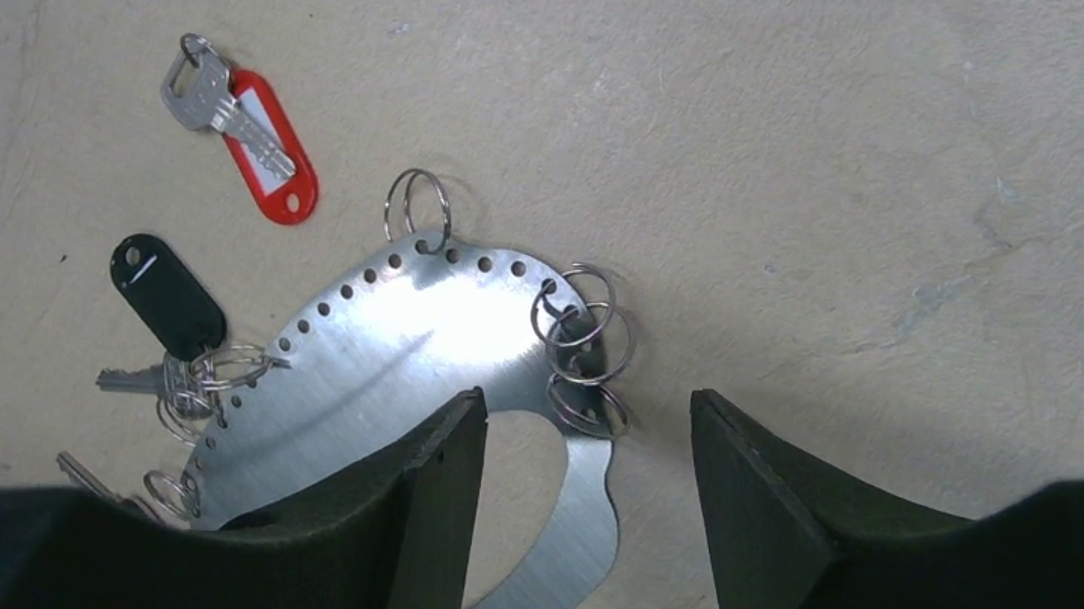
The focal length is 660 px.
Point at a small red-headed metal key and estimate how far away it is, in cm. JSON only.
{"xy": [226, 100], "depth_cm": 19.4}
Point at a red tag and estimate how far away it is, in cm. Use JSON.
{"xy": [285, 198], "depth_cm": 19.5}
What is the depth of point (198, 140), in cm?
20.3
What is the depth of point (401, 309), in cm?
18.9
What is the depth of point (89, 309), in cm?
22.6
